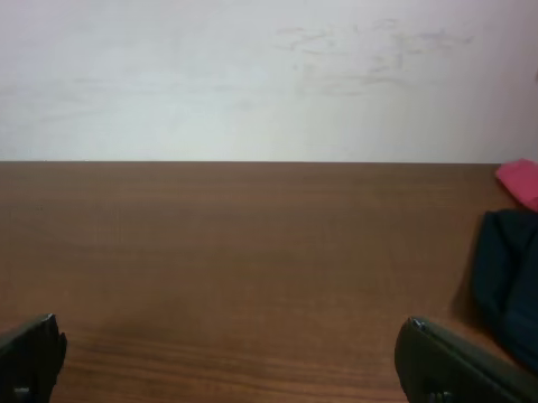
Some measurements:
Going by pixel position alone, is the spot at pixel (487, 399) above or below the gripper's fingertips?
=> Below.
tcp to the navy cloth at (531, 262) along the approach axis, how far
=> Approximately 20.4 centimetres.
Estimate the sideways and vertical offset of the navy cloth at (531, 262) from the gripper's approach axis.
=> Right: 27.4 centimetres and down: 11.6 centimetres.
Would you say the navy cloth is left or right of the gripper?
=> Right!
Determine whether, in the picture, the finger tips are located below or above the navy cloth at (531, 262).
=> Below.
